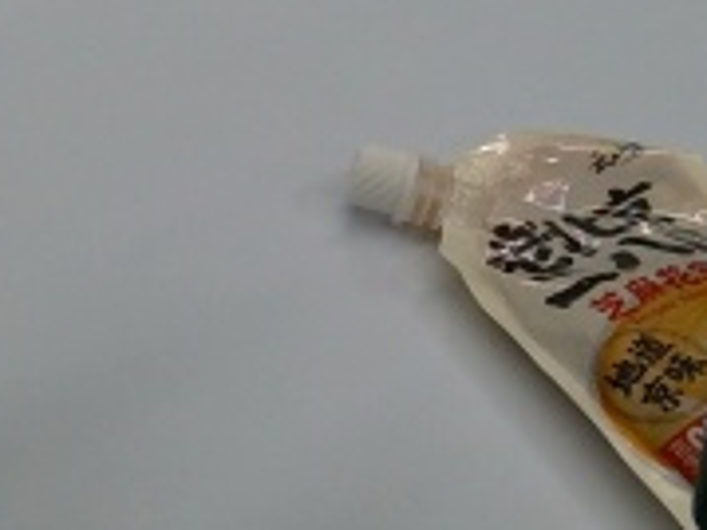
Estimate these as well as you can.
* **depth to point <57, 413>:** 0.192 m
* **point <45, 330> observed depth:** 0.211 m
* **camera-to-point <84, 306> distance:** 0.217 m
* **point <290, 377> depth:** 0.208 m
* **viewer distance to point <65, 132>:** 0.271 m
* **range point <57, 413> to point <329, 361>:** 0.067 m
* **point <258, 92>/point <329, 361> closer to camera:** point <329, 361>
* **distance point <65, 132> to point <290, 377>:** 0.123 m
